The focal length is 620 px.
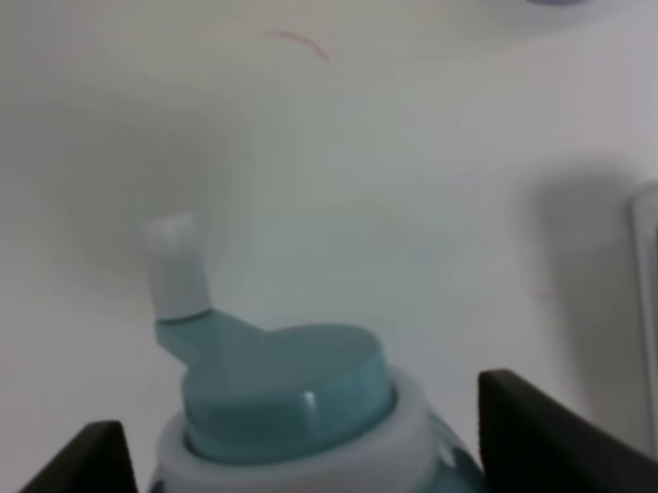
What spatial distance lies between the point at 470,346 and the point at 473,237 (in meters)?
0.044

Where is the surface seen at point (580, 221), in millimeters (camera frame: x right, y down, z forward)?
(95, -8, 237)

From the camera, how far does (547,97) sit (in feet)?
0.773

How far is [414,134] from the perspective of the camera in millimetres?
248

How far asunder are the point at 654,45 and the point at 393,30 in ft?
0.310

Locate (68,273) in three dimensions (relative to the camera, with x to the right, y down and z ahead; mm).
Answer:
(-118, 14, 288)

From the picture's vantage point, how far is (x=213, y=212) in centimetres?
27.0

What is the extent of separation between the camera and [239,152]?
265 mm

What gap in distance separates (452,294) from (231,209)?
0.099 meters

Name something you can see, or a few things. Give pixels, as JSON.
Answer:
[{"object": "sharpener", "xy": [277, 396]}]

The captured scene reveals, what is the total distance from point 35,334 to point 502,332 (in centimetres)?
21.0

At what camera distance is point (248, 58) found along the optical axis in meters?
0.260

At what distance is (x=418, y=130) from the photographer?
247 millimetres

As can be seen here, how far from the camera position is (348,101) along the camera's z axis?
252 millimetres

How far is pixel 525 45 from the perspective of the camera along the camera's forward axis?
236mm
